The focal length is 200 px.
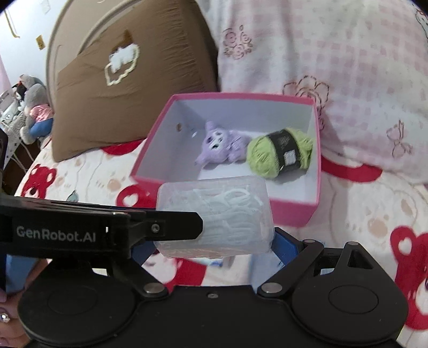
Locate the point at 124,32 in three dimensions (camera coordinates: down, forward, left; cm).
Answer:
(-36.7, 34.2, 21.2)

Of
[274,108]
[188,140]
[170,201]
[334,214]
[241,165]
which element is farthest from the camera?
[188,140]

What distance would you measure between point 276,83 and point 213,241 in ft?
1.106

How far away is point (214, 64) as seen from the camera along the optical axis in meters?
0.402

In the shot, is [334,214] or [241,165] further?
[241,165]

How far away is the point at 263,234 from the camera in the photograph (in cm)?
11.5

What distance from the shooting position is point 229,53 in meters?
0.339

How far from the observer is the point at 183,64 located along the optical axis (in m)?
0.364

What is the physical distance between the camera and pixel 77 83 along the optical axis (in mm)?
480

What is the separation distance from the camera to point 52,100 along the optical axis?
769 millimetres

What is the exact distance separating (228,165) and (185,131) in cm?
14.4

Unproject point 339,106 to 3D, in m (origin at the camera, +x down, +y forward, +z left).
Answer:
(-0.148, 0.298, -0.239)

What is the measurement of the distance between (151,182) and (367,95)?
41.1cm

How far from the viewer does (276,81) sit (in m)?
0.331

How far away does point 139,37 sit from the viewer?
1.100 ft

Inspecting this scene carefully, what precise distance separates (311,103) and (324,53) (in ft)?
0.332

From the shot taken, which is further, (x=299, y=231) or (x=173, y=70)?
(x=173, y=70)

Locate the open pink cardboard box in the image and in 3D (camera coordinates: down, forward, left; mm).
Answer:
(291, 211), at (36, 251, -107)
